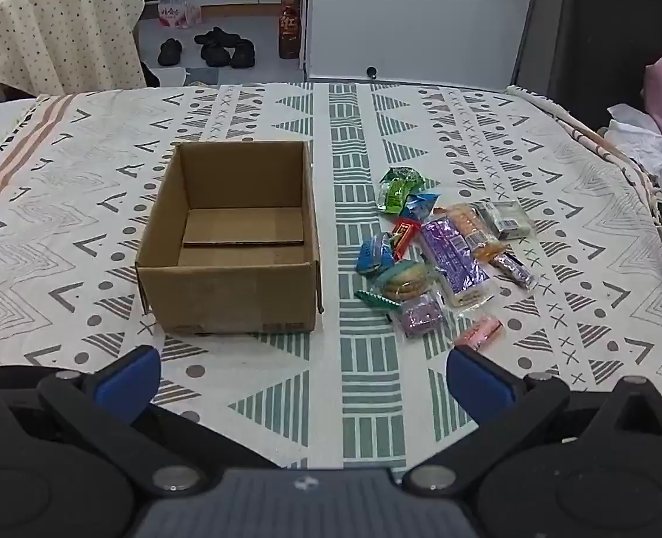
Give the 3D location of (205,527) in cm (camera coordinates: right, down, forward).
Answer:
(-1.6, 3.4, 4.9)

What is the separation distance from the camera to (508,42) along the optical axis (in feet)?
5.133

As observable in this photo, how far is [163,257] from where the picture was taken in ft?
1.318

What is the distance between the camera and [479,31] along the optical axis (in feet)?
5.030

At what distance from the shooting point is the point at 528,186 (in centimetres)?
59.8

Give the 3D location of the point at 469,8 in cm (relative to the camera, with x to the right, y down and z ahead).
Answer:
(56.8, -101.9, 146.1)

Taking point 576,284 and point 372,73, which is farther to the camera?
point 372,73

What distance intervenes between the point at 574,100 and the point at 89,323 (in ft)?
2.998

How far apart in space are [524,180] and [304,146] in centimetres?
35.3

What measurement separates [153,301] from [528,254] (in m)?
0.427

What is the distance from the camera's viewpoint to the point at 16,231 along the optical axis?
1.574 feet

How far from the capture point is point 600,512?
1.87 inches

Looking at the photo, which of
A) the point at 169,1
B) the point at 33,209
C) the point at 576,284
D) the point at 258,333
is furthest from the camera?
the point at 169,1

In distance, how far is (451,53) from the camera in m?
1.612

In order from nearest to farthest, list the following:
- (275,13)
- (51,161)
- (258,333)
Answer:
1. (258,333)
2. (51,161)
3. (275,13)

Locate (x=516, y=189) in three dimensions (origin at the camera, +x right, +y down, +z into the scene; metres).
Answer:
(0.272, -0.112, 0.594)

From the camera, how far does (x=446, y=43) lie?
1.581 meters

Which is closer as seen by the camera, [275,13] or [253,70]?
[253,70]

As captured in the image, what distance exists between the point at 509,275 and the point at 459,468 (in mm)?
447

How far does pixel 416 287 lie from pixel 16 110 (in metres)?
0.869

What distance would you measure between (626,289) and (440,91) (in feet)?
1.717

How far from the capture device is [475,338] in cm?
40.1
